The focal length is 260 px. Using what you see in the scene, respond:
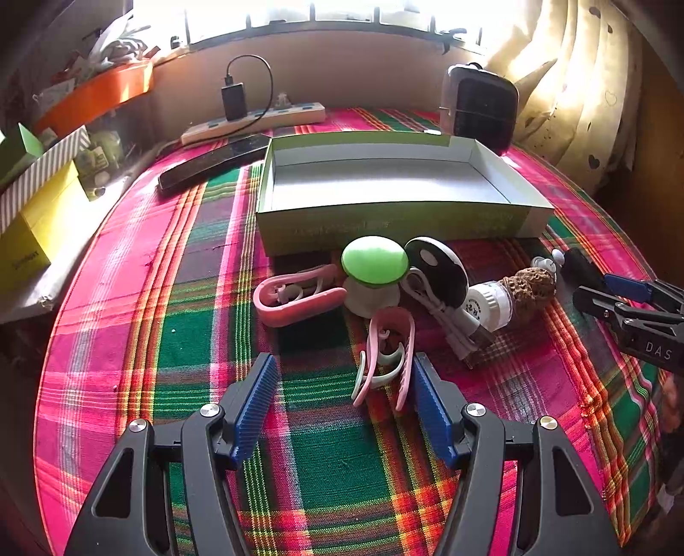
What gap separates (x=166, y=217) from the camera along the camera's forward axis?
0.689 ft

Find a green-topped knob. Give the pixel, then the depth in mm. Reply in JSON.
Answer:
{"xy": [374, 258], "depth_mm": 127}

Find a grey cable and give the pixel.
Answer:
(453, 325)

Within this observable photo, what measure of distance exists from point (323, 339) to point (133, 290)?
152mm

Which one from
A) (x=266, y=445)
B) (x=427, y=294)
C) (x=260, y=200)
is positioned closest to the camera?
(x=266, y=445)

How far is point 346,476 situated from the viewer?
92mm

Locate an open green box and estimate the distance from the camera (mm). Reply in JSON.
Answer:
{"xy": [384, 223], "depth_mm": 162}

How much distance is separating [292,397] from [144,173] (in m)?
0.429

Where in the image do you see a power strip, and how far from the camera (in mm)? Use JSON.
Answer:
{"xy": [262, 125], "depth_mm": 364}

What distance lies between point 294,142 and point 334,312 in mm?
194

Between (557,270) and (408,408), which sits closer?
(408,408)

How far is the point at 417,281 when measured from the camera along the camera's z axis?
12.9cm

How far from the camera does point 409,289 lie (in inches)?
5.18

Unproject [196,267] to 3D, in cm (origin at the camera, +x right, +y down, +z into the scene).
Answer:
(-10.3, -1.6, 16.7)

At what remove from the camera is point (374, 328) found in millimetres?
120

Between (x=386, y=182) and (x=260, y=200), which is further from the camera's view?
(x=386, y=182)

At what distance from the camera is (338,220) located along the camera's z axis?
0.156m

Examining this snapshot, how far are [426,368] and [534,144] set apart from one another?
2.786ft

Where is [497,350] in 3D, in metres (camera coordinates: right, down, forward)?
(0.088, 0.034, 0.128)

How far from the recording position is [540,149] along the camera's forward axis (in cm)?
53.9

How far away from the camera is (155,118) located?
392 mm
